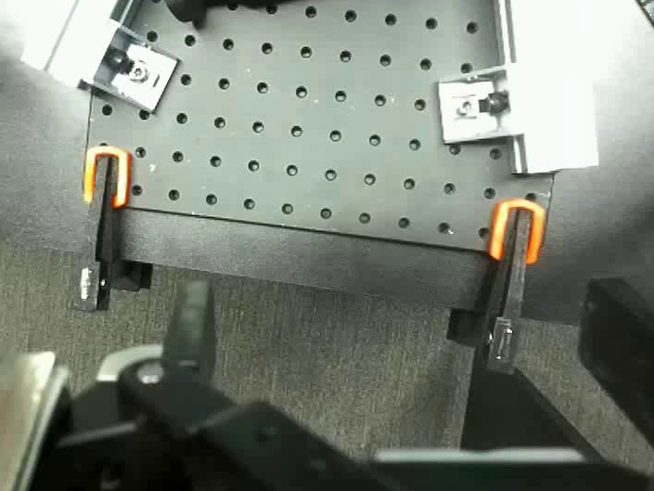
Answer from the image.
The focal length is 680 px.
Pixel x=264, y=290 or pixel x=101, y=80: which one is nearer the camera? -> Pixel x=101, y=80.
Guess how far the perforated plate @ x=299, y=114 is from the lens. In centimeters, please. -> Approximately 44.3cm.
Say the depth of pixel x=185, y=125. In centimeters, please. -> Approximately 44.5cm.
